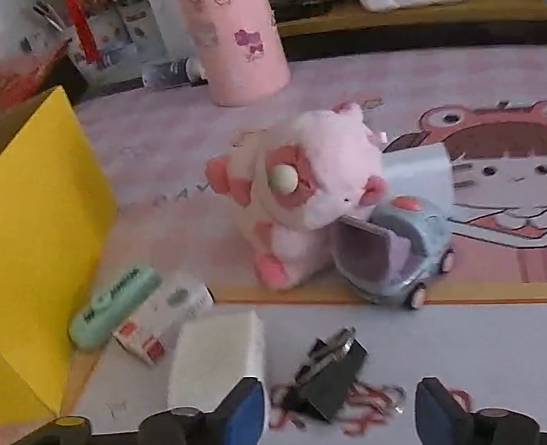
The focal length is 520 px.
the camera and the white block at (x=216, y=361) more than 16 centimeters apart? Yes
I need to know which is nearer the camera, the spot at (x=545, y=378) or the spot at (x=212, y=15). The spot at (x=545, y=378)
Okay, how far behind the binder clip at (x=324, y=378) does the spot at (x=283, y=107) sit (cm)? 28 centimeters
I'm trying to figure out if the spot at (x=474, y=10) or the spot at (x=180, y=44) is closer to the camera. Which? The spot at (x=474, y=10)
